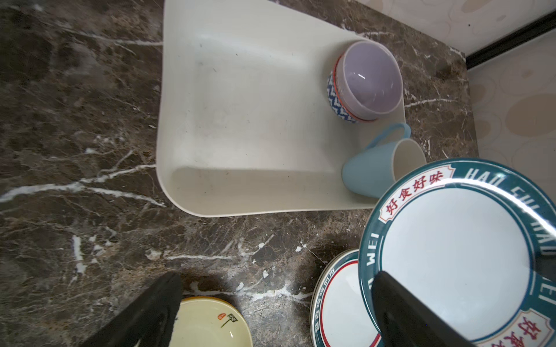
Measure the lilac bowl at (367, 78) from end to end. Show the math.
True size ≈ 11.6 cm
Edge pixels: (358, 41), (376, 119)
Size in pixels = sqrt((376 - 358)^2 + (119 - 41)^2) = 80 px
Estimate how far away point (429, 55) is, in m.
0.523
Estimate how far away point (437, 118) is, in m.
0.503
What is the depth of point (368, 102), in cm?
34.5
